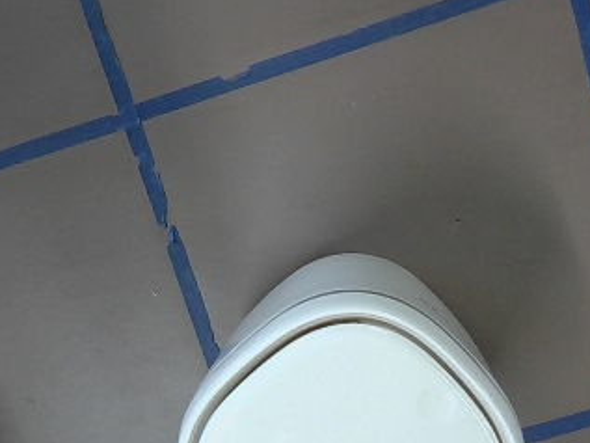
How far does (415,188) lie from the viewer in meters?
0.462

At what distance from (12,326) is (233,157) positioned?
15.9 cm

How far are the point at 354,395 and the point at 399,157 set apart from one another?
0.522ft

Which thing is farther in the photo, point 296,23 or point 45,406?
point 45,406

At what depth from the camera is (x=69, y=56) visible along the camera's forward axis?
1.516 ft

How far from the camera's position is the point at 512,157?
45.5 centimetres

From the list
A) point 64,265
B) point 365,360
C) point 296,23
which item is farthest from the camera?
point 64,265

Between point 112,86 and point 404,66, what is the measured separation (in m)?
0.156

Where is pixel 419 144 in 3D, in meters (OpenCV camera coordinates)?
(0.067, -0.041, 0.457)

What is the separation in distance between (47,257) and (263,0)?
18.4 cm

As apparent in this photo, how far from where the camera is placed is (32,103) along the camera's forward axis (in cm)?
46.8

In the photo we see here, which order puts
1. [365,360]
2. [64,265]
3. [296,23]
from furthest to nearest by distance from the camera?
1. [64,265]
2. [296,23]
3. [365,360]

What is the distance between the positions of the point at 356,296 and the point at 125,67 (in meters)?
0.200

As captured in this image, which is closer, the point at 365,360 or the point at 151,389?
the point at 365,360

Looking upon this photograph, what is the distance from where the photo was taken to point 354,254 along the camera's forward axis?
463 millimetres

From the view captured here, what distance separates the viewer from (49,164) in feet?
1.553

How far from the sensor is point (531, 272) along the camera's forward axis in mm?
464

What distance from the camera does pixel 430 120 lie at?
455 millimetres

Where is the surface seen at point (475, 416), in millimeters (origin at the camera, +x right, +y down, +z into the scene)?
(72, 77, 341)

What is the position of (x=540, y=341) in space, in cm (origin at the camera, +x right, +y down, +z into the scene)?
(13.5, 6.6, 47.0)

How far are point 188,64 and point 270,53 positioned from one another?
44mm

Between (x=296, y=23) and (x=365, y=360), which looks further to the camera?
(x=296, y=23)

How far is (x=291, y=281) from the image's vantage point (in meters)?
0.429
